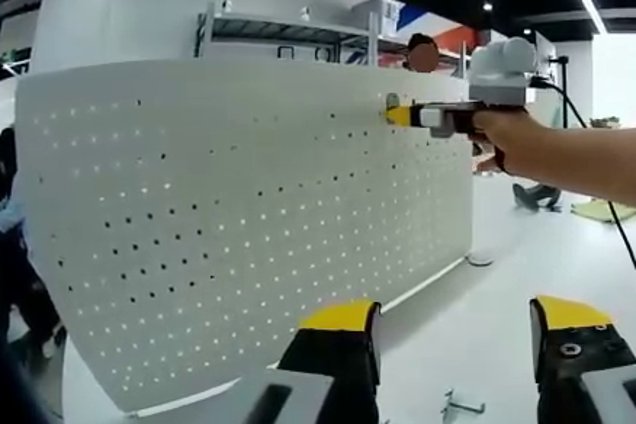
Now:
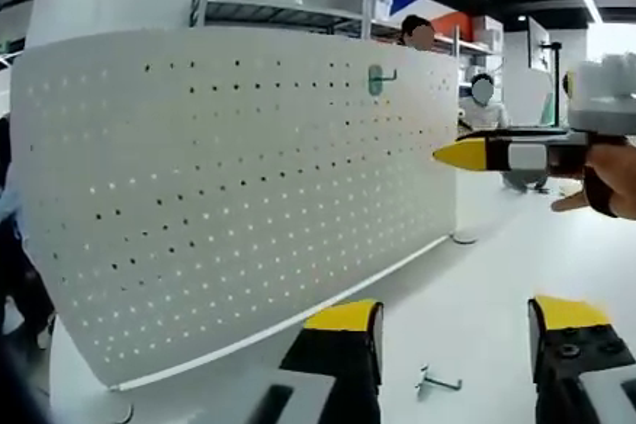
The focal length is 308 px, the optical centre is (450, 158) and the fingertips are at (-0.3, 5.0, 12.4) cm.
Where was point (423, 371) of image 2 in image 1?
[447, 396]
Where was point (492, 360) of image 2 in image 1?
[510, 382]
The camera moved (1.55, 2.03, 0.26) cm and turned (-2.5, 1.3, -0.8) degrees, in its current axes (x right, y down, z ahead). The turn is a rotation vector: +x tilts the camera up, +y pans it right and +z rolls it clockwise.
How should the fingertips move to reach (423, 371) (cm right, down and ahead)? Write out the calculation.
Match in image 1: (447, 396)
Lens distortion: too large to triangulate
Depth ≈ 27.2 cm
Right of the camera ≈ -2.9 cm
Down from the camera ≈ 22.9 cm
From the fingertips = (right, down, depth) − fingertips = (-2.9, 22.9, 27.2) − (-0.3, 5.0, 12.4) = (-2.6, 17.9, 14.8) cm
Is that point where the fingertips would close? no
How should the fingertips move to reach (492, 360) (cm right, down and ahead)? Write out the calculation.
Match in image 1: (510, 382)
Lens distortion: too large to triangulate
Depth ≈ 29.8 cm
Right of the camera ≈ 4.9 cm
Down from the camera ≈ 23.4 cm
From the fingertips = (right, down, depth) − fingertips = (4.9, 23.4, 29.8) − (-0.3, 5.0, 12.4) = (5.2, 18.4, 17.4) cm
Is that point where the fingertips would close? no
